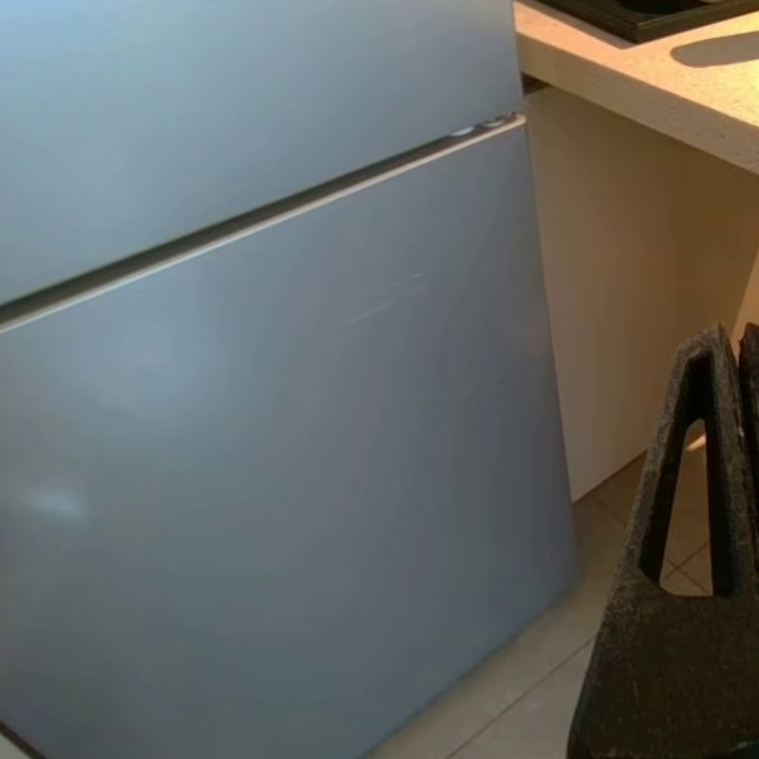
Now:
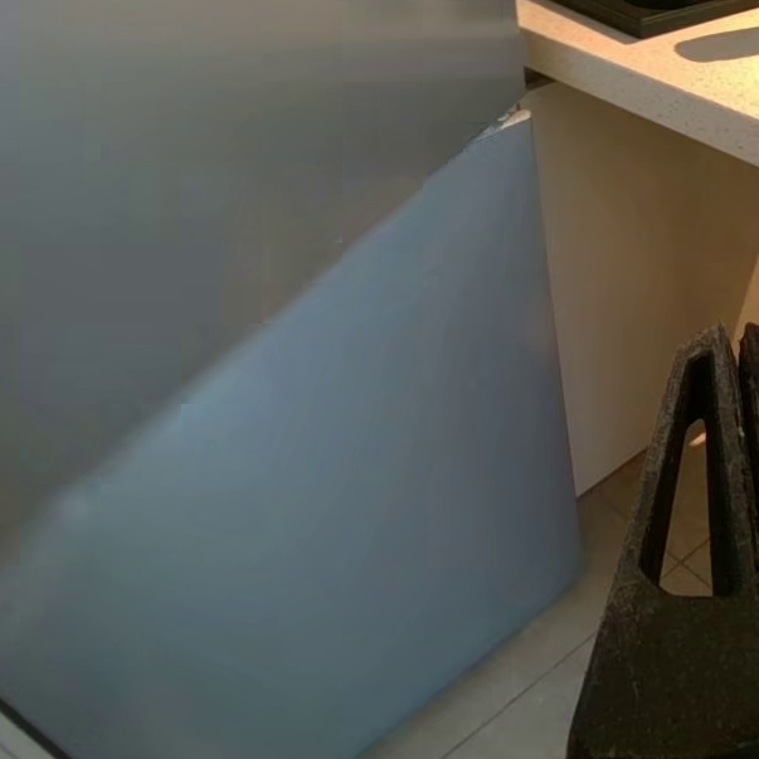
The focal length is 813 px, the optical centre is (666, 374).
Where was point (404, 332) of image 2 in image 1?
[398, 339]
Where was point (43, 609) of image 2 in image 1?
[31, 620]
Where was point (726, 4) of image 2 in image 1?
[723, 8]
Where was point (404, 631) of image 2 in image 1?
[398, 638]
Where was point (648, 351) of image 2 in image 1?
[645, 356]
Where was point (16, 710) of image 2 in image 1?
[4, 722]
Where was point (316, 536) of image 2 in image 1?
[309, 544]
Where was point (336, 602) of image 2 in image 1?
[329, 610]
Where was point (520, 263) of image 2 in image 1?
[515, 269]
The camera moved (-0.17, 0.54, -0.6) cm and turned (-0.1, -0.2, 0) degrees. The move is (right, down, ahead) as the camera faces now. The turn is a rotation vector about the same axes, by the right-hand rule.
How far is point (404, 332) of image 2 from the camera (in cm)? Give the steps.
In image 1: (398, 339)
Lens distortion: small
With the camera's turn undone = (398, 339) rotated by (0.1, 0.2, 0) degrees = (401, 338)
Disparity in y = 338 − 332 = 6 px, too small to triangulate
Estimated depth ≈ 76.9 cm
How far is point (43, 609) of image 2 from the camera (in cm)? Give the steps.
In image 1: (31, 620)
Lens distortion: too large to triangulate
Estimated depth ≈ 64.3 cm
